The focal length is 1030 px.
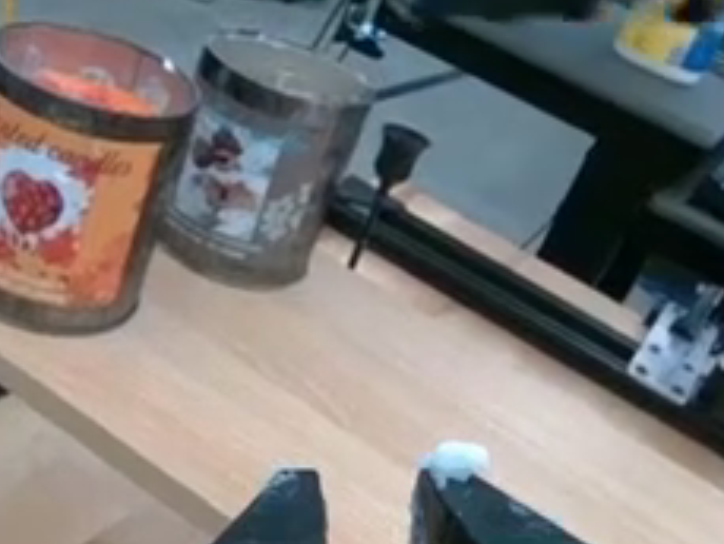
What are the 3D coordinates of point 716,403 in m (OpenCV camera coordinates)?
(0.276, 0.104, 0.828)

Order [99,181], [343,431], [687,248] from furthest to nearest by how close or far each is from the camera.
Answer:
[687,248] > [343,431] > [99,181]

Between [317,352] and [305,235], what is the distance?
0.06 metres

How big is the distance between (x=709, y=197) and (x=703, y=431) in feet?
1.27

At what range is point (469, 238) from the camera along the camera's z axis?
98.6cm

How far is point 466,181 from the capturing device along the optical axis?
10.499 feet

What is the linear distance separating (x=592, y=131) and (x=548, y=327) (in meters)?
0.36

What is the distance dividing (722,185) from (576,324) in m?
0.32

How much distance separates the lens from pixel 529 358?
2.722 ft

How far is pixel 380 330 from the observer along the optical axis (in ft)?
1.50

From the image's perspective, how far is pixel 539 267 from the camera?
3.231ft

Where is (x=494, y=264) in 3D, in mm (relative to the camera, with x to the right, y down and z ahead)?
(116, -6, 934)

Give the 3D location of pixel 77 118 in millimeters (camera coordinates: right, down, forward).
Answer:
(-91, -49, 323)

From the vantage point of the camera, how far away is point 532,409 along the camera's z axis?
44.5 cm

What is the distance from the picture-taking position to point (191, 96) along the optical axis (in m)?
0.36

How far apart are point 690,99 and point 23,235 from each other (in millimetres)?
992

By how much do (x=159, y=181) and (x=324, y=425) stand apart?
0.350ft

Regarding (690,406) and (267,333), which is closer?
(267,333)

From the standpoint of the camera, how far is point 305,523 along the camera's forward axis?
0.09 meters

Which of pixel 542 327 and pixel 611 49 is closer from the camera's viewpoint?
pixel 542 327

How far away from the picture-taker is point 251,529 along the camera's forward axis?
3.40 inches

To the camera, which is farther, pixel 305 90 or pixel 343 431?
pixel 305 90

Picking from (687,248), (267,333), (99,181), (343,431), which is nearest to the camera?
(99,181)
